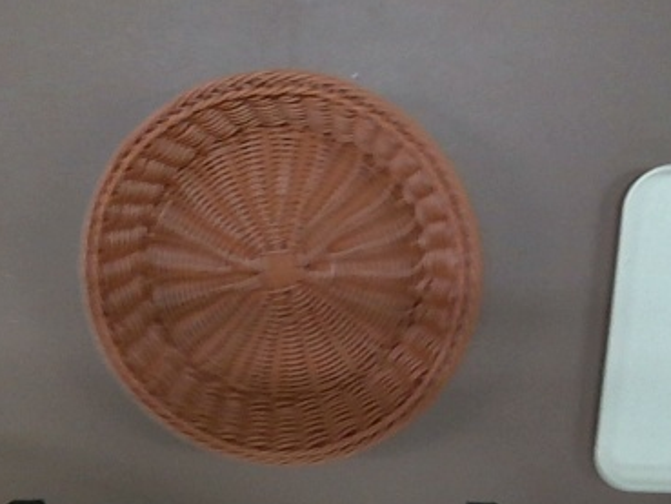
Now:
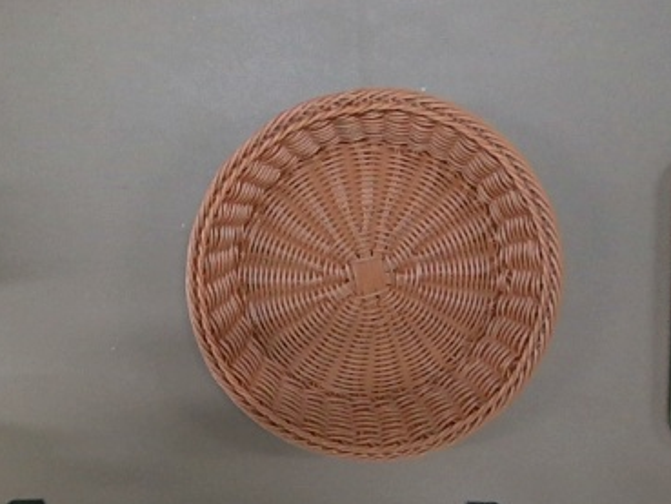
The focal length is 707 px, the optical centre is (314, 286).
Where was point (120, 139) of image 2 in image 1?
[34, 103]
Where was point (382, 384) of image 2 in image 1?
[288, 385]
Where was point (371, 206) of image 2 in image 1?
[287, 196]
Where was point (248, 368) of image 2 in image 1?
[145, 355]
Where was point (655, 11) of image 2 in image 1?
[612, 12]
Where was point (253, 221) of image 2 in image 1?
[164, 200]
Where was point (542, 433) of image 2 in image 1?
[456, 453]
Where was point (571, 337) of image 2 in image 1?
[495, 354]
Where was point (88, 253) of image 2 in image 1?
out of view
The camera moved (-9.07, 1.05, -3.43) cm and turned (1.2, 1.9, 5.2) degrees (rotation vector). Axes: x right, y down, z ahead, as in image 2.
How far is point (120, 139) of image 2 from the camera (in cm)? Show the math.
Same point in image 1: (34, 103)
Lens distortion: small
Without the rotation = (34, 103) rotated by (-1.2, -1.9, -5.2) degrees = (-7, 144)
Shift in x = -7 - 120 = -127 px
Pixels from centre = -7 - 314 = -321 px
Depth = (focal length * move right - pixels from centre * move ahead) / shift = (707 * (-9.07) - (-321) * (-3.43)) / (-127) = (-6412.49 - 1101.03) / (-127) = -7513.52 / (-127) = 59.2 cm
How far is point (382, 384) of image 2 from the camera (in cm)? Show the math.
Same point in image 1: (288, 385)
Lens distortion: small
Without the rotation = (288, 385) rotated by (-1.2, -1.9, -5.2) degrees = (274, 403)
Shift in x = 274 - 382 = -108 px
Pixels from centre = 274 - 314 = -40 px
Depth = (focal length * move right - pixels from centre * move ahead) / shift = (707 * (-9.07) - (-40) * (-3.43)) / (-108) = (-6412.49 - 137.2) / (-108) = -6549.69 / (-108) = 60.6 cm
